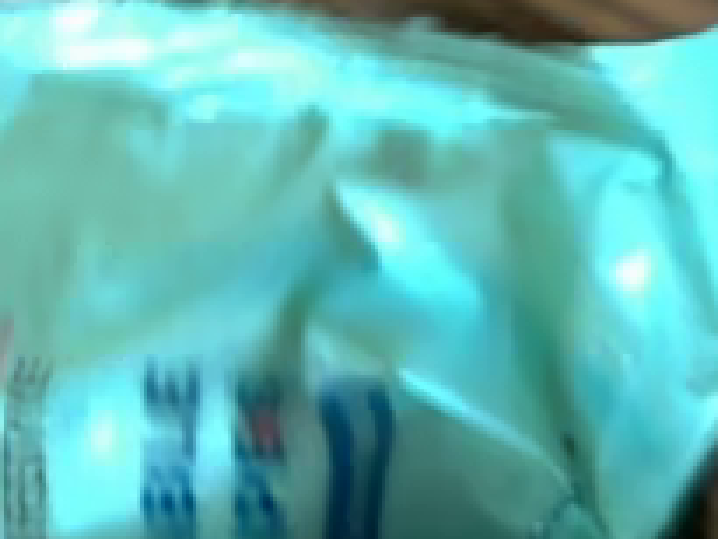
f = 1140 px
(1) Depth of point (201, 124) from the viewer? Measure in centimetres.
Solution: 8.2 centimetres
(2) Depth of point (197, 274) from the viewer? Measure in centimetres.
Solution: 7.7 centimetres
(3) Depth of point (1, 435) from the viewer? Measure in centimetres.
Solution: 7.5 centimetres
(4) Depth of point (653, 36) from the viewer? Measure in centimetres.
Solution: 8.9 centimetres
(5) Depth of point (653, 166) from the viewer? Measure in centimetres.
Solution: 8.3 centimetres
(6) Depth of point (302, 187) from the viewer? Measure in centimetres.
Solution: 8.0 centimetres
